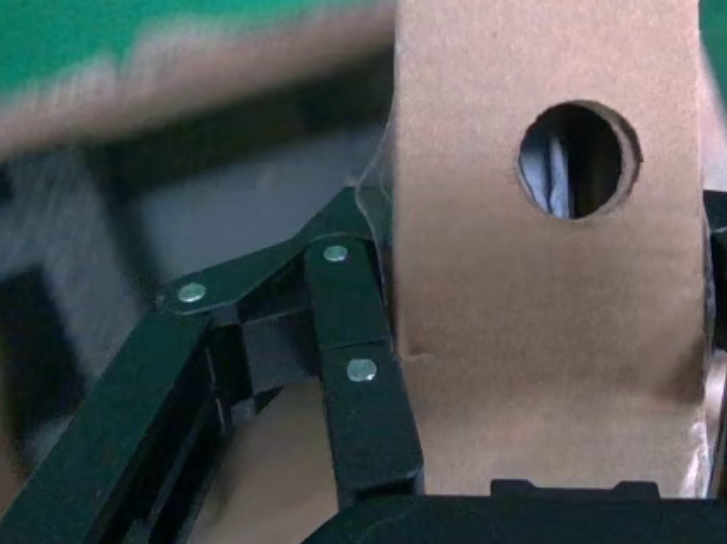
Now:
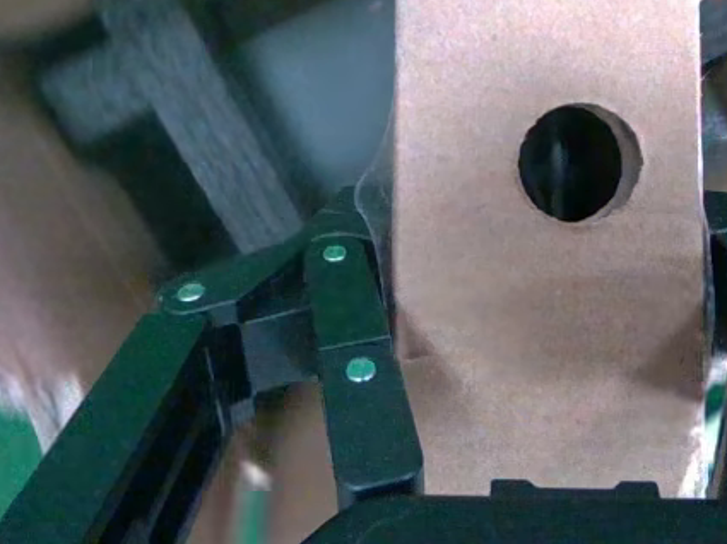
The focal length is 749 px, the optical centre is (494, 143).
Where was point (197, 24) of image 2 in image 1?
[100, 188]
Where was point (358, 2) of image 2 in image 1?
[248, 168]
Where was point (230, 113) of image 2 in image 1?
[115, 274]
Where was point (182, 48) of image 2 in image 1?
[83, 213]
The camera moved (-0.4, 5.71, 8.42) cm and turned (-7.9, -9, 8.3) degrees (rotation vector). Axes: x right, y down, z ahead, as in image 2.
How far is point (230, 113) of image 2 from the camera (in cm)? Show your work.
Match in image 1: (115, 274)
Lens distortion: small
Without the rotation = (115, 274) rotated by (7.9, 9, -8.3) degrees = (271, 206)
Shift in y = 206 - 113 = 93 px
Pixels from centre = 206 - 143 = 63 px
Depth = (focal length * move down - pixels from centre * move ahead) / shift = (749 * 5.71 - 63 * 8.42) / 93 = (4276.79 - 530.46) / 93 = 3746.33 / 93 = 40.3 cm
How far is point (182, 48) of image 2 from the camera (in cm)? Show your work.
Match in image 1: (83, 213)
Lens distortion: small
Without the rotation = (83, 213) rotated by (7.9, 9, -8.3) degrees = (233, 155)
Shift in y = 155 - 48 = 107 px
Pixels from centre = 155 - 143 = 12 px
Depth = (focal length * move down - pixels from centre * move ahead) / shift = (749 * 5.71 - 12 * 8.42) / 107 = (4276.79 - 101.04) / 107 = 4175.75 / 107 = 39.0 cm
